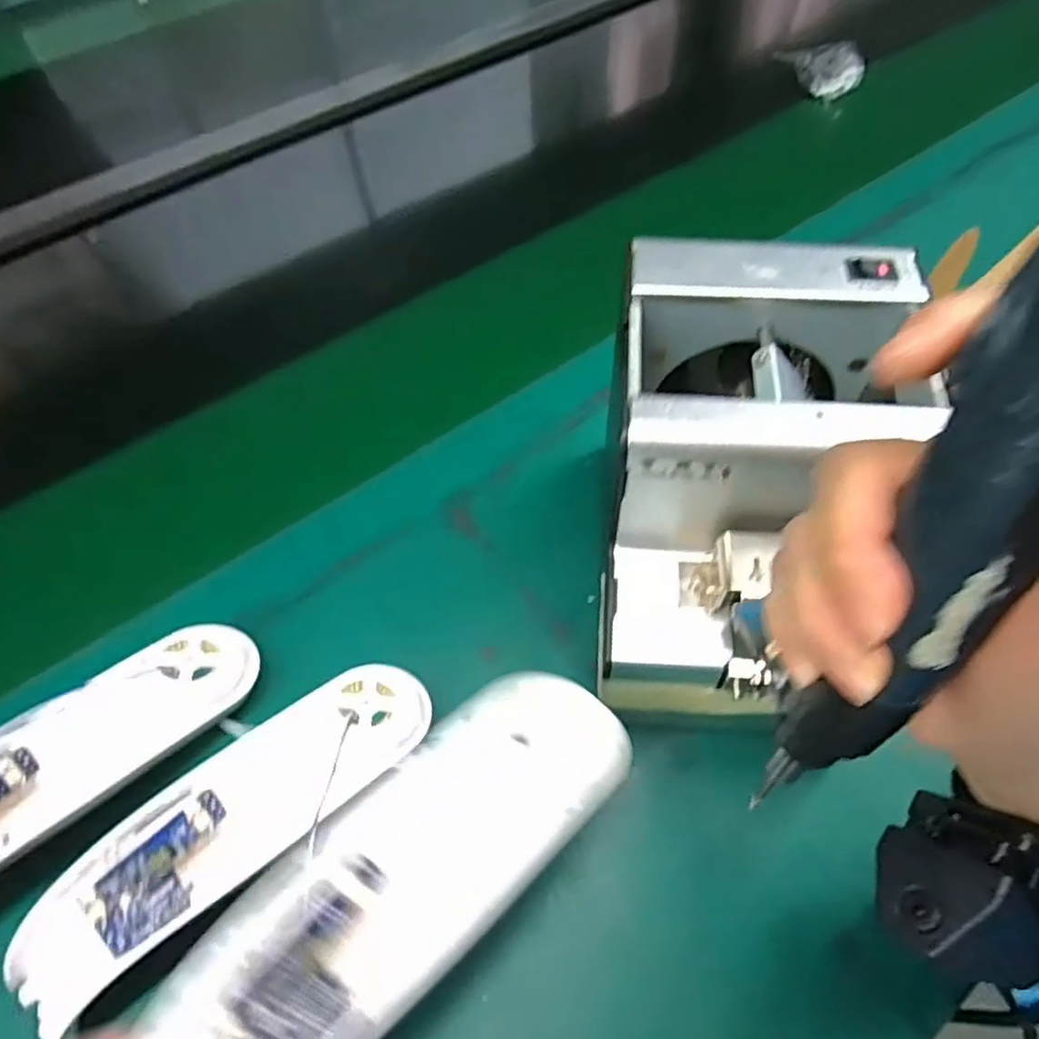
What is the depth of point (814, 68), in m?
0.62
